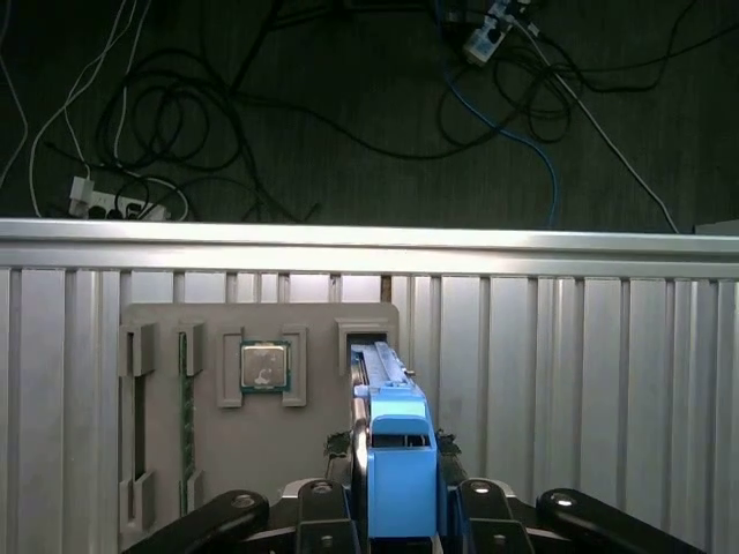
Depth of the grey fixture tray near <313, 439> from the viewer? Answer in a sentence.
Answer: The camera sees the grey fixture tray near <313, 439> at a depth of 344 mm.
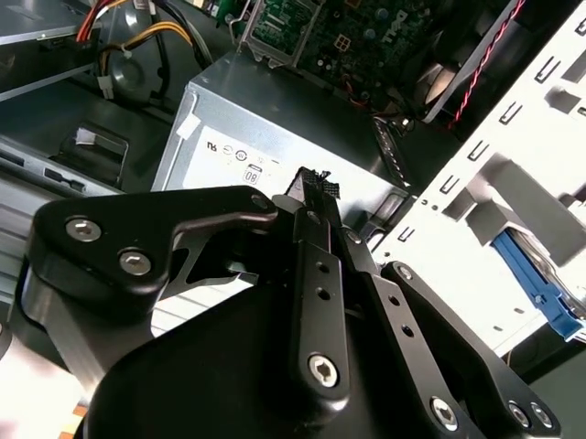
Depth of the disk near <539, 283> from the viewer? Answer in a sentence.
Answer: The camera sees the disk near <539, 283> at a depth of 299 mm.
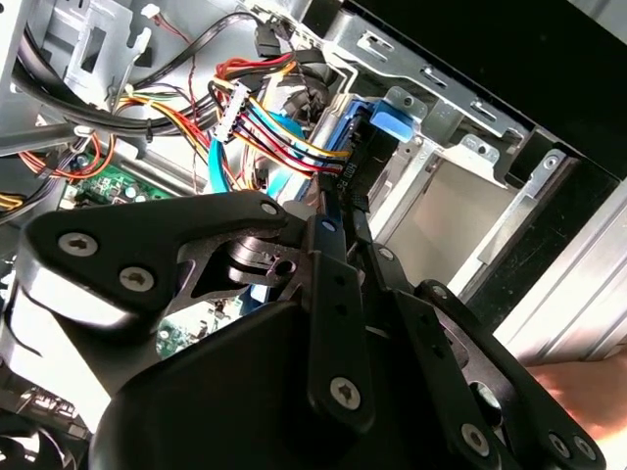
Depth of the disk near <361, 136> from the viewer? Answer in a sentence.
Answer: The camera sees the disk near <361, 136> at a depth of 158 mm.
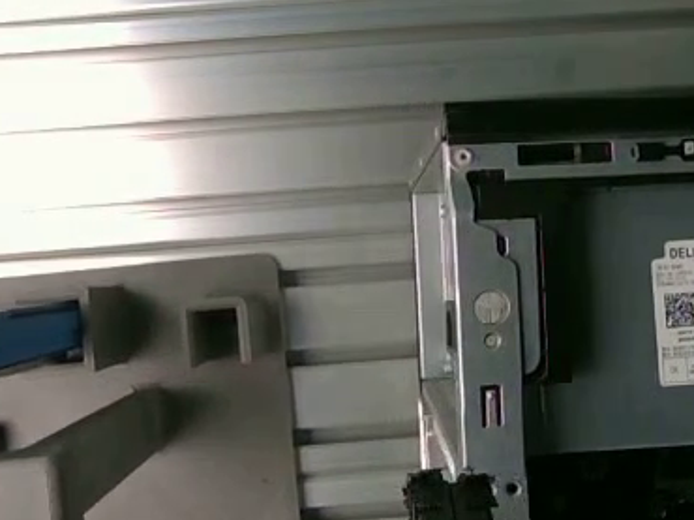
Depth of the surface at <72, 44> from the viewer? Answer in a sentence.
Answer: The camera sees the surface at <72, 44> at a depth of 377 mm.
